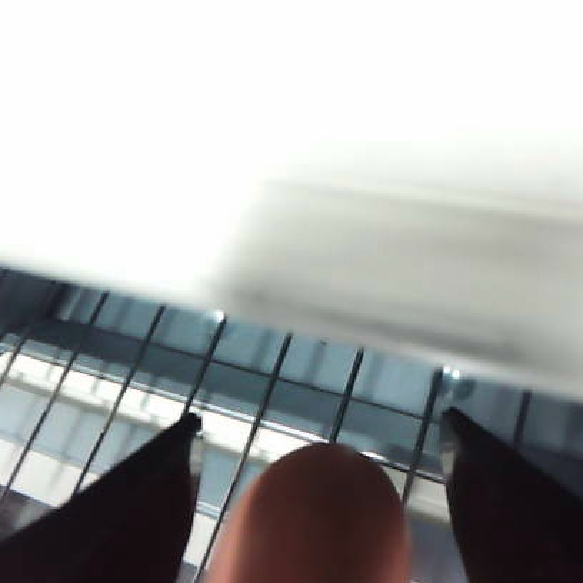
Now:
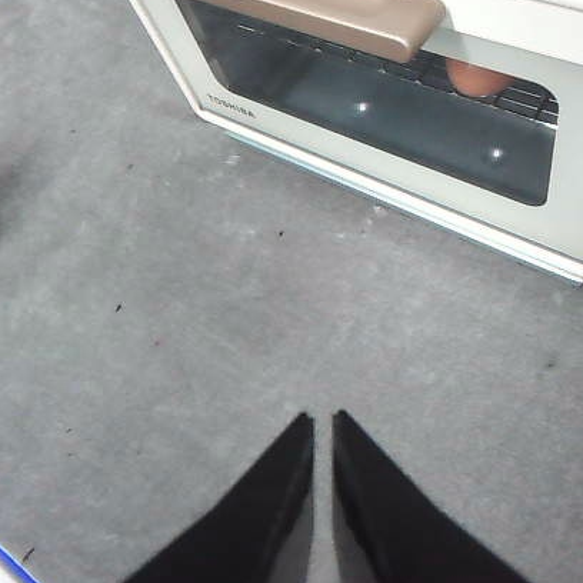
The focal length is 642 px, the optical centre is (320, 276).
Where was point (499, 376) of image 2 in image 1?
out of view
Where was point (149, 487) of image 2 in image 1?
out of view
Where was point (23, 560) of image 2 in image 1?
out of view
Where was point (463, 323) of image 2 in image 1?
out of view
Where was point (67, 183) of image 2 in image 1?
out of view
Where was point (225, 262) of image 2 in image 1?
out of view
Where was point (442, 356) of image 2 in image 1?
out of view
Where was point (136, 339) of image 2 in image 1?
out of view
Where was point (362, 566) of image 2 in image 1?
on the gripper
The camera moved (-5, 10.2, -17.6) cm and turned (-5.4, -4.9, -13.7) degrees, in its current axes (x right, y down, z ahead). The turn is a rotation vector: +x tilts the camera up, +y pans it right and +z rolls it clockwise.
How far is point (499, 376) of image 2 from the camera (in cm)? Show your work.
Same point in image 1: out of view, so can't triangulate
Estimated depth ≈ 36.4 cm
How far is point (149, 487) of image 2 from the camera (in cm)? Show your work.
Same point in image 1: out of view, so can't triangulate
Estimated depth ≈ 38.0 cm
